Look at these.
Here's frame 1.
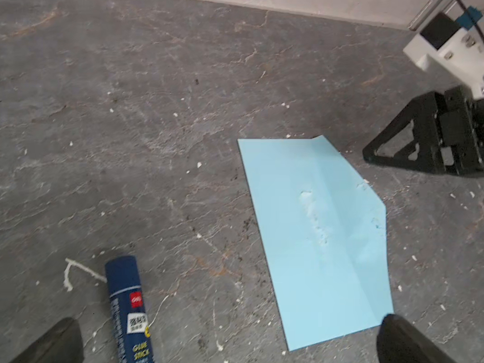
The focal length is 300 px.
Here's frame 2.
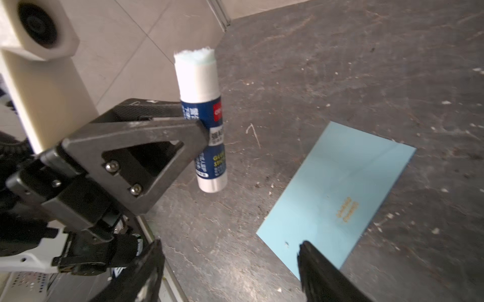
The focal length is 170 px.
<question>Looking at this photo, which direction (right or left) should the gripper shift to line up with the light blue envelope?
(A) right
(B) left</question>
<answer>(A)</answer>
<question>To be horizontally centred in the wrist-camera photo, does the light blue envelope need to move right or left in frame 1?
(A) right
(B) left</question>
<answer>(B)</answer>
